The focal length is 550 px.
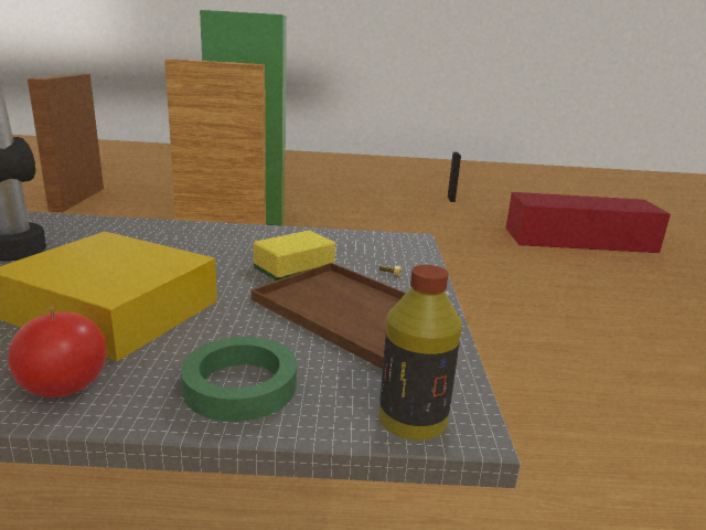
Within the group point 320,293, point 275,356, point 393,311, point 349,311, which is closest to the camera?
point 393,311

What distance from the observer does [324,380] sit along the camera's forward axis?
0.554 m

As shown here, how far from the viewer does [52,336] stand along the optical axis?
1.556ft

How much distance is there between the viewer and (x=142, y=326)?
1.927ft

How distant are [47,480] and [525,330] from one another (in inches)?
61.09

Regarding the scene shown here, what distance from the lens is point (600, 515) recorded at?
1.224m

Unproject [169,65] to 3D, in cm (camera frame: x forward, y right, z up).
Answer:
(226.9, -75.8, 82.2)

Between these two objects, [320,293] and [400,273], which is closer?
[320,293]

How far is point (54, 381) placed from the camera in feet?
1.552

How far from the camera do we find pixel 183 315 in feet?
2.122

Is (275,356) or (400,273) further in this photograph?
(400,273)

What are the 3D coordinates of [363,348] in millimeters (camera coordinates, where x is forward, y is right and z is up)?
(591, 11, -89)

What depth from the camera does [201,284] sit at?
2.184 ft

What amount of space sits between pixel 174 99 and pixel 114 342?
1.994 meters

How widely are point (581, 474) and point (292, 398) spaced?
1092mm

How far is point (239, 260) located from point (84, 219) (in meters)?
0.342

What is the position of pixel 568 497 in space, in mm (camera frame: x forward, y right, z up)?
(1268, 497, -536)

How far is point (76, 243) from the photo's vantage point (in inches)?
27.54

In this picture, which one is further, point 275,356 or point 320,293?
point 320,293

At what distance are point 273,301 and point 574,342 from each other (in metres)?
1.564

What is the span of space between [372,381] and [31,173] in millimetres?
585

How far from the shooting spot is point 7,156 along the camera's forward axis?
750 millimetres

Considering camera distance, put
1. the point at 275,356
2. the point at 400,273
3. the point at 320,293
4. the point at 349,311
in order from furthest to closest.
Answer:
1. the point at 400,273
2. the point at 320,293
3. the point at 349,311
4. the point at 275,356
